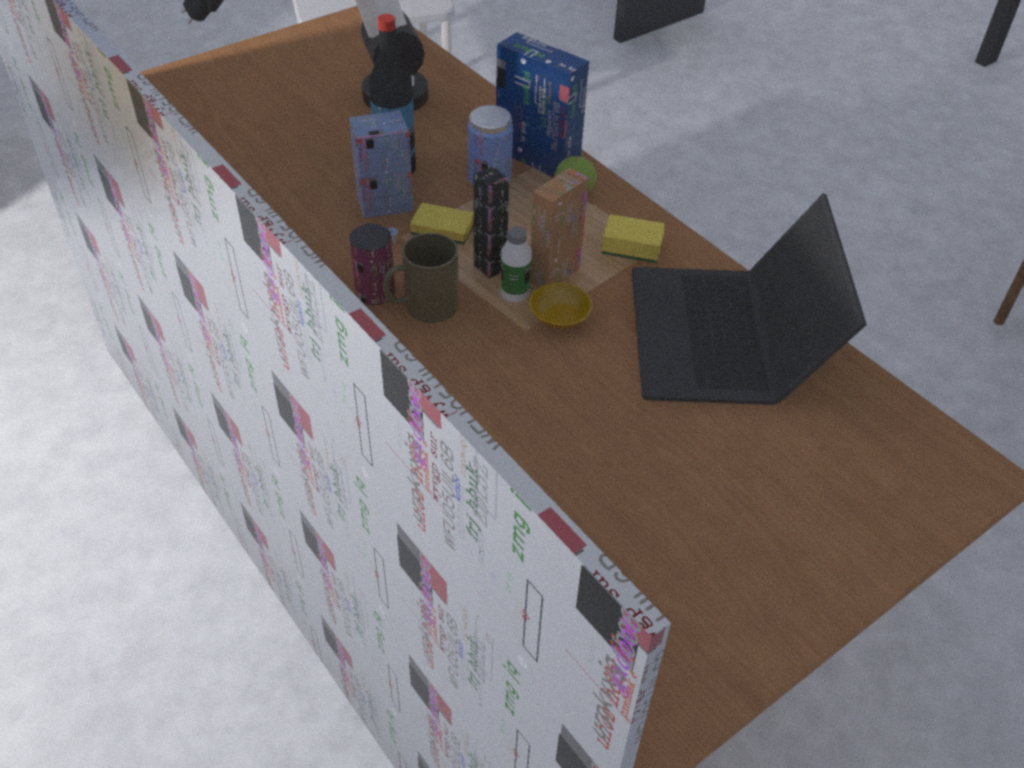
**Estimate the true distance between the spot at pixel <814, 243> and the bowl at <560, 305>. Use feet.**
1.3

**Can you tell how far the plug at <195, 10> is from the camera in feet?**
6.1

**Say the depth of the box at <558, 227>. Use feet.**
5.4

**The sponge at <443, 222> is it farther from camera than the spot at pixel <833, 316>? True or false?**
true

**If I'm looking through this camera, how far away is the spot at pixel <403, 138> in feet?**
5.8

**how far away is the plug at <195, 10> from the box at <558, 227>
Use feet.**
2.6

